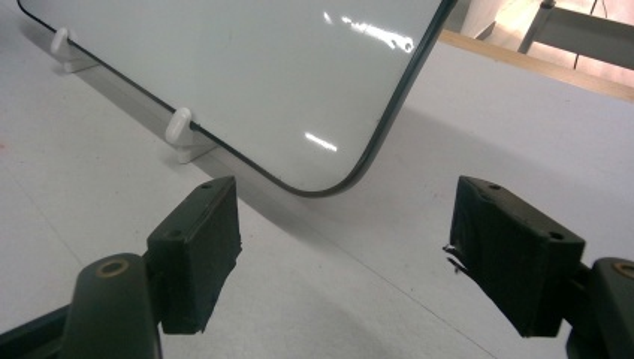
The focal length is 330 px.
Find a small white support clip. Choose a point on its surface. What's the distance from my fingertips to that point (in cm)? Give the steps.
Where the fingertips would meet: pixel (342, 198), depth ≈ 11.2 cm
Small white support clip: pixel (192, 145), depth ≈ 20.5 cm
Ahead = object depth - fingertip depth = 20.5 - 11.2 = 9.3 cm
Right of the fingertips ≈ -8.7 cm
Down from the fingertips ≈ -2.8 cm
Distance = sqrt(ahead^2 + right^2 + down^2) = sqrt(9.3^2 + (-8.7)^2 + (-2.8)^2) = 13.0 cm
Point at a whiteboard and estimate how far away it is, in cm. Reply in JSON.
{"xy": [289, 72], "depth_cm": 16.8}
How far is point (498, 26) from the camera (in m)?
1.92
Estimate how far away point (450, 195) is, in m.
0.21
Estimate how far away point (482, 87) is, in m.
0.30
